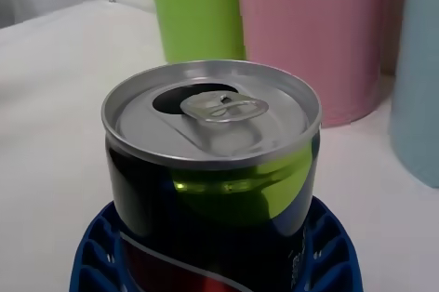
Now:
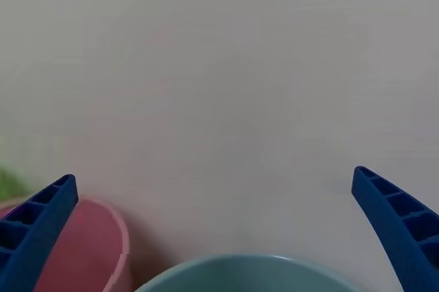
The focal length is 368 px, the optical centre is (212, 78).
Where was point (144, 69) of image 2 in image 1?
out of view
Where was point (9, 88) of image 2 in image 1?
out of view
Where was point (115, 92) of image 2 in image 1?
out of view
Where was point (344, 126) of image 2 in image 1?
out of view
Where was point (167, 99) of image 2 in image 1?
out of view
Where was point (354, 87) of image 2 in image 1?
out of view
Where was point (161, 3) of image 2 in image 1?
out of view
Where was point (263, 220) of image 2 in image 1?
out of view
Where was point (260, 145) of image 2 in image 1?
out of view
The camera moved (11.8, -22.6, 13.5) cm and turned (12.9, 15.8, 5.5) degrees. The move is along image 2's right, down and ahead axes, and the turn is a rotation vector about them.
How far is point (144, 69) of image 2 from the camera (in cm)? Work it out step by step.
In image 1: out of view, so can't triangulate
Depth ≈ 25.2 cm
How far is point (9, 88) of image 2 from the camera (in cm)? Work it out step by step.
In image 1: out of view, so can't triangulate
Depth ≈ 33.5 cm
